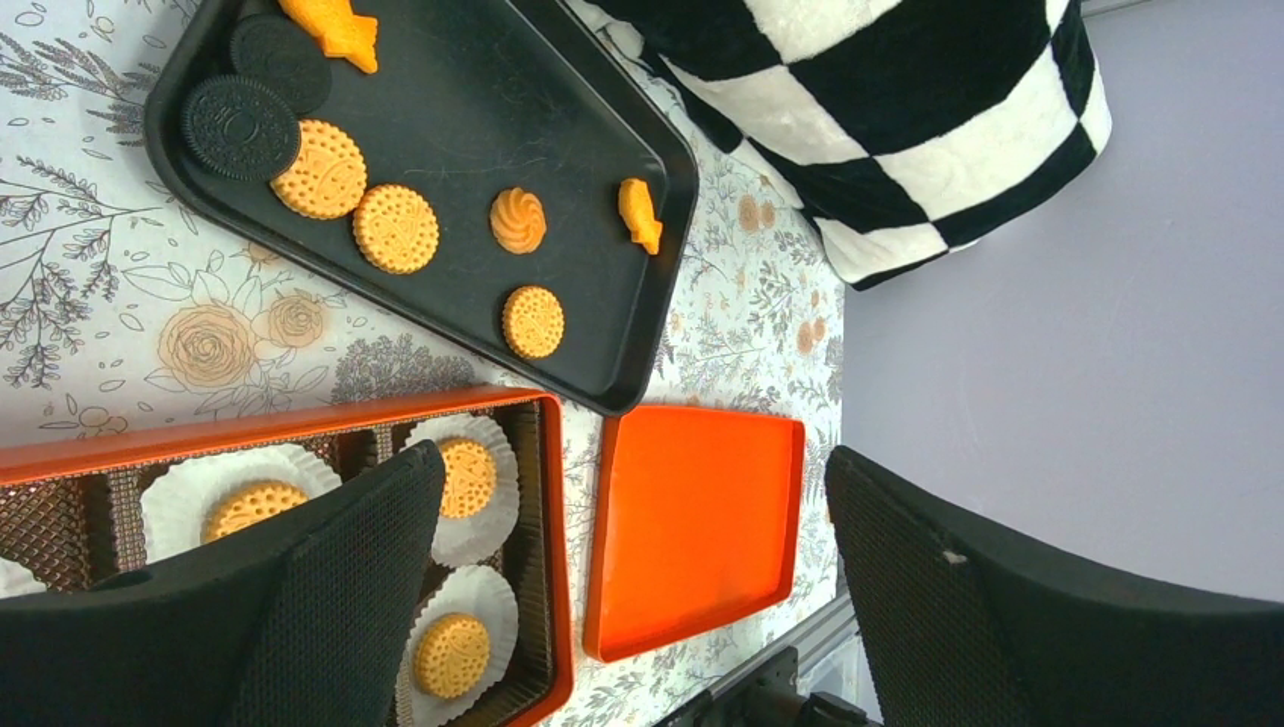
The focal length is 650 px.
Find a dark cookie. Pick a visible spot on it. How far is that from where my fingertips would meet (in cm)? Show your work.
Where the fingertips would meet: at (635, 453), depth ≈ 14.9 cm
Dark cookie: at (238, 120), depth ≈ 28.6 cm
Ahead = object depth - fingertip depth = 28.6 - 14.9 = 13.7 cm
Right of the fingertips ≈ -17.9 cm
Down from the fingertips ≈ -13.0 cm
Total distance = √(ahead² + right² + down²) = √(13.7² + (-17.9)² + (-13.0)²) = 26.0 cm
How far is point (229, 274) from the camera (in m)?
0.30
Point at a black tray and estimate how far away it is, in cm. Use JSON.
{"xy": [497, 106], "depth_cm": 41.8}
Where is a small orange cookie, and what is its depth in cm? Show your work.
Position in the image: (394, 220)
Edge pixels: (395, 185), (395, 273)
Apparent size = 273 - 185 = 88 px
Actual size ≈ 4.8 cm
Distance = focal length · actual size / apparent size = 650 · 4.8 / 88 = 35.5 cm
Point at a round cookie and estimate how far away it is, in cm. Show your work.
Position in the image: (318, 188)
Edge pixels: (304, 216), (343, 132)
Apparent size = √((343 - 304)² + (216 - 132)²) = 93 px
Actual size ≈ 4.9 cm
Distance = focal length · actual size / apparent size = 650 · 4.9 / 93 = 34.2 cm
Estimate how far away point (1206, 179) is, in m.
0.68
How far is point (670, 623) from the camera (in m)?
0.58
